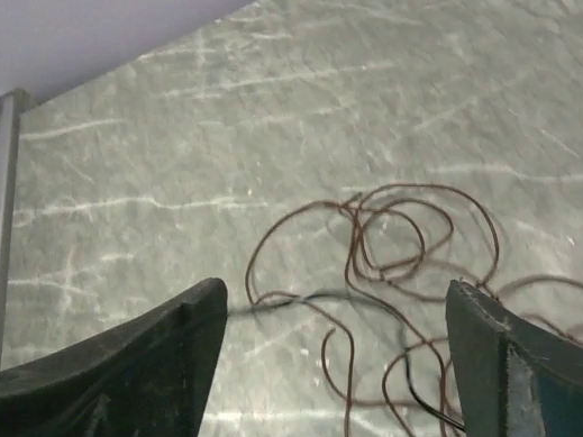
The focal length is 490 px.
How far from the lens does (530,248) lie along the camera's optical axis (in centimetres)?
24.1

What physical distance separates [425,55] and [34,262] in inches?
12.37

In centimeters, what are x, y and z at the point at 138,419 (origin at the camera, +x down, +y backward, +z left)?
(3.7, -9.4, 2.8)

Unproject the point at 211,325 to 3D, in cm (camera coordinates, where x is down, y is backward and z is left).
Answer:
(3.0, -13.8, 2.2)

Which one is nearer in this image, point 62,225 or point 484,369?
point 484,369

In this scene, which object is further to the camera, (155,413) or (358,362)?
(358,362)

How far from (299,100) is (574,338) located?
23.4 cm

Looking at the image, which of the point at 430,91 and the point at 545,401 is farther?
the point at 430,91

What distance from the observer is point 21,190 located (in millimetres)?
419

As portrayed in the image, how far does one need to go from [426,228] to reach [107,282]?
0.213 metres

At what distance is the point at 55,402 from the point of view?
6.9 cm

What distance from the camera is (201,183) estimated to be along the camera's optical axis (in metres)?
0.349

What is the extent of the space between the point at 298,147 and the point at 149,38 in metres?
0.212

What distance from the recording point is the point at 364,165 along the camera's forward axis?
0.304 metres

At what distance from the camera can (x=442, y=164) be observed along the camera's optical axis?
11.16 inches

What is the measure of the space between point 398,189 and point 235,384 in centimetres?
14.5

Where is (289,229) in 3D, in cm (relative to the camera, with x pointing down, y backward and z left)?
(0.7, -30.3, 0.0)

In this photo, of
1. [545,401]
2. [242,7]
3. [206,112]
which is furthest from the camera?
[242,7]

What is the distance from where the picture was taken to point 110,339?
3.91 inches

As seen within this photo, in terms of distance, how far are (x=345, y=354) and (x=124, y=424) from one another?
17.9 centimetres

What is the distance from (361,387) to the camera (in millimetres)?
243

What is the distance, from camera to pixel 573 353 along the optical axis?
0.262 feet

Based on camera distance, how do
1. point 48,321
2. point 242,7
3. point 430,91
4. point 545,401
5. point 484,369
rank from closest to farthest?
1. point 545,401
2. point 484,369
3. point 430,91
4. point 48,321
5. point 242,7
